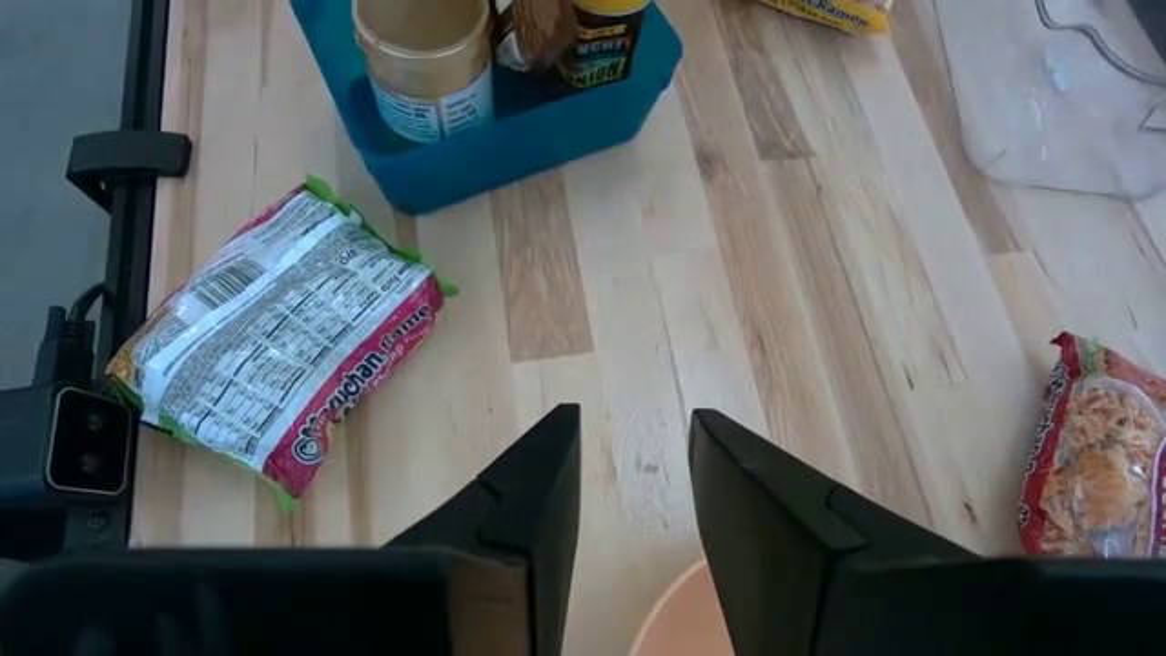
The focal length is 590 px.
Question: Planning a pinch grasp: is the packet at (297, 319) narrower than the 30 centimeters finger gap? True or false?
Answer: true

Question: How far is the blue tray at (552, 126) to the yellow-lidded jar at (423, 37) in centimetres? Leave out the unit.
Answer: 8.7

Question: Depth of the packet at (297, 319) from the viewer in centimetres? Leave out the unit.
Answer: 26.7

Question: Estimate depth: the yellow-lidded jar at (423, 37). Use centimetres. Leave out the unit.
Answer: 25.1

